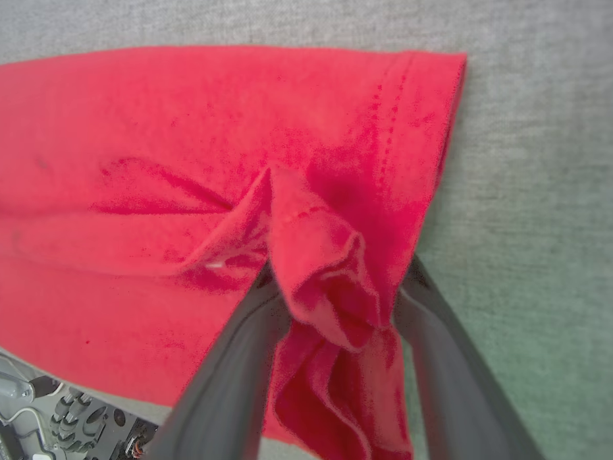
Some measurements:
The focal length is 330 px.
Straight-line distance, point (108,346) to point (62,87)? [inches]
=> 4.4
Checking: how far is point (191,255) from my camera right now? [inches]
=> 4.6
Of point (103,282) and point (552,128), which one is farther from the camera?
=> point (103,282)
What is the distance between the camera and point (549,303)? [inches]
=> 3.0
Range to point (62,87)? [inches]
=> 5.4
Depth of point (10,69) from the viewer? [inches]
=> 6.3
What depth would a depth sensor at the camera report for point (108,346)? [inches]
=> 5.9
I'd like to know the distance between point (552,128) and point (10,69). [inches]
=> 8.9
